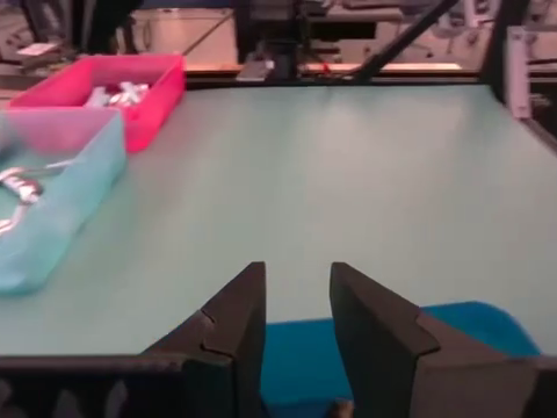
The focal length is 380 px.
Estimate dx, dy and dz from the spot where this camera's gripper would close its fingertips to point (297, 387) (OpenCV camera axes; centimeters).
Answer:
(0.6, 8.9, 11.9)

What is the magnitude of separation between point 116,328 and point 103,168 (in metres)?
0.208

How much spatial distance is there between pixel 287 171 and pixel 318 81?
0.967ft

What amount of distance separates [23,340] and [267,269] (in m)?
0.193

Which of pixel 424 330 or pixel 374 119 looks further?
pixel 374 119

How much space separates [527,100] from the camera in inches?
22.95

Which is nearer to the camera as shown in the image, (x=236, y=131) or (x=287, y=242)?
(x=287, y=242)

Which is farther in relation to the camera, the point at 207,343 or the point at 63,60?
the point at 63,60

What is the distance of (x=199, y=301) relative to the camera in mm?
298

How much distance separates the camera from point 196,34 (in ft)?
15.025

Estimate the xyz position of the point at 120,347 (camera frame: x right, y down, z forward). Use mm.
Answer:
(-114, 100, 264)

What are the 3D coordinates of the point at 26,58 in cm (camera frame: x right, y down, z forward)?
(-252.7, -150.4, 364.4)

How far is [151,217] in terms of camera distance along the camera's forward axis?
1.272ft

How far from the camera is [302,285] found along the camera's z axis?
1.021ft

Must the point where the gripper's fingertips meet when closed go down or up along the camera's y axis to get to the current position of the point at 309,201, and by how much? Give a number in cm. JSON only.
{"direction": "up", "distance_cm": 2.8}

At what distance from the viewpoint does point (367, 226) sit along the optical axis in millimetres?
370

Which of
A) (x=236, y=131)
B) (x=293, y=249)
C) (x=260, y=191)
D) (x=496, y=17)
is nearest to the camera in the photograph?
(x=293, y=249)

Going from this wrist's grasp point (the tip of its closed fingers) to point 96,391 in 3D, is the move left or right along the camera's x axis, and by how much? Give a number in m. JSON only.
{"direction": "left", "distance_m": 0.024}

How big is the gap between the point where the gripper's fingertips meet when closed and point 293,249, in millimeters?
236

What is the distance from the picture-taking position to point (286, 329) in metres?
0.204

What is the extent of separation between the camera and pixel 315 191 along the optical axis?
0.421m

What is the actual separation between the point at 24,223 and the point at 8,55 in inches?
178.41

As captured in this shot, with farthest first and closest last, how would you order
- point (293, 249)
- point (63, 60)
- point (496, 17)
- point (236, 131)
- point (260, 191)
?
1. point (63, 60)
2. point (496, 17)
3. point (236, 131)
4. point (260, 191)
5. point (293, 249)

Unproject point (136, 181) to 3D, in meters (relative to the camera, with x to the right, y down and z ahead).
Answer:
(-0.170, -0.033, 0.444)

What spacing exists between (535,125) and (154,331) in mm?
572

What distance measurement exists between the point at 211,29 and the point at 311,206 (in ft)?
16.275

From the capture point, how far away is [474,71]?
2.255ft
